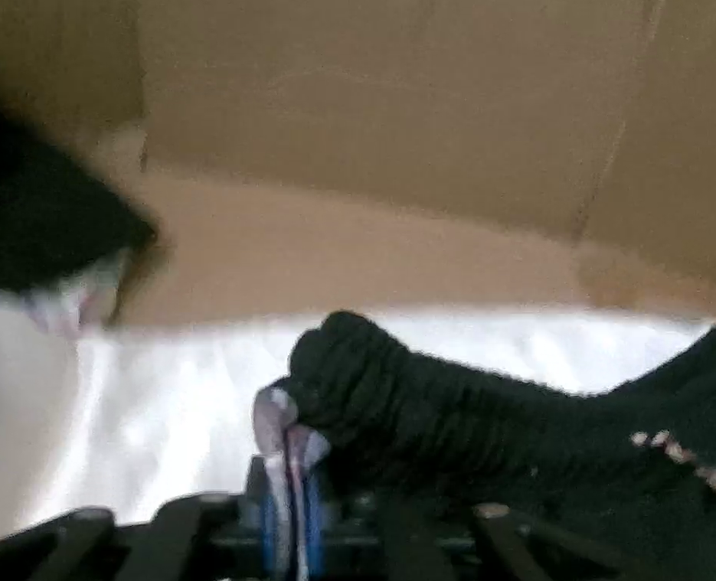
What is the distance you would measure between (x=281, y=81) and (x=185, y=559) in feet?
0.91

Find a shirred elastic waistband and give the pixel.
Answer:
[459, 411]

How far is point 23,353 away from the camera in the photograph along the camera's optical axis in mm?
176

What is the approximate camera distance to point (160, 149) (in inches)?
12.99

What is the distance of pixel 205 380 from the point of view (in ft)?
0.67

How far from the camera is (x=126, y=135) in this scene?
0.33 meters

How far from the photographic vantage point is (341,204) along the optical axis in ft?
1.08

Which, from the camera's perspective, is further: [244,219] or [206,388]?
[244,219]

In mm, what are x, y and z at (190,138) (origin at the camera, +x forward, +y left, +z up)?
(324, 99, 94)

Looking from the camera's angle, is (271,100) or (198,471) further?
(271,100)

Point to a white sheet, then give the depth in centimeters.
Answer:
(152, 403), 19.2 centimeters

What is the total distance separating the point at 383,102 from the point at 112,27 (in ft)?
0.53

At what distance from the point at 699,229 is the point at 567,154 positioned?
104 millimetres

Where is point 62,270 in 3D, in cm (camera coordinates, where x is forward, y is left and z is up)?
(22.2, 12.7, 1.0)

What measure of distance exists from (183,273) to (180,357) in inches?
2.78

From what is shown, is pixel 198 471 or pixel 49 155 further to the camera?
pixel 49 155

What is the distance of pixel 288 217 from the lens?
1.029 ft

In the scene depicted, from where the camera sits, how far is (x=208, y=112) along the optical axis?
313 mm

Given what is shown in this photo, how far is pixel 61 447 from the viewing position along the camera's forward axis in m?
0.17
